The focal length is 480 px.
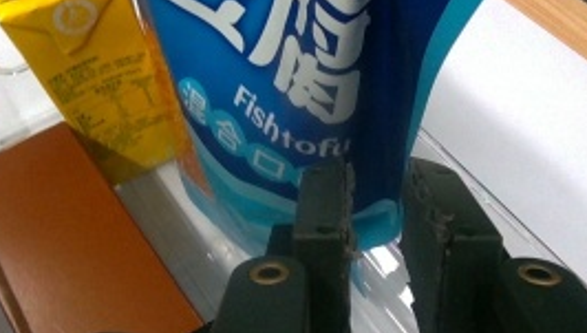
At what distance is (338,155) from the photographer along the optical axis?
0.125 metres

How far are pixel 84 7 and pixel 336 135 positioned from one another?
0.104m

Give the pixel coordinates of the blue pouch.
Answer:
(303, 47)

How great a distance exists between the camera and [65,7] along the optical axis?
0.534 ft

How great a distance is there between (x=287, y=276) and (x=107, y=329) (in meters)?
0.109

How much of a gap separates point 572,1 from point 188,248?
346 millimetres

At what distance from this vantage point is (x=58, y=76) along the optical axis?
18.1cm

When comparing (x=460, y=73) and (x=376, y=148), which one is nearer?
(x=376, y=148)

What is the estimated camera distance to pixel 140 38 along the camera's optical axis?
18.9cm

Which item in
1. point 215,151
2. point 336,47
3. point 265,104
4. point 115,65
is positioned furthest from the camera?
point 115,65

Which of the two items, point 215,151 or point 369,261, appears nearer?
point 215,151

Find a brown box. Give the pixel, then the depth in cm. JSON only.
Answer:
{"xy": [60, 245], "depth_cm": 17.1}

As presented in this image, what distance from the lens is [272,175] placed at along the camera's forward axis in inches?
5.53

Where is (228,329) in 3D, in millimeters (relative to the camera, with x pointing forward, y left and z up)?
(61, 8, -21)

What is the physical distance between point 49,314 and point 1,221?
41 millimetres

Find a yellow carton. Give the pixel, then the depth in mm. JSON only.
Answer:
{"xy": [69, 56], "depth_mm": 179}

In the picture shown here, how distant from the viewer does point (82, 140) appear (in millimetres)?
209

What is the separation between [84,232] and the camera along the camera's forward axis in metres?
0.174

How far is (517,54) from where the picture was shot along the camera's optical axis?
306 mm

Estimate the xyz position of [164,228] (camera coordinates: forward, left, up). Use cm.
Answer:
(23.9, 6.3, -3.0)
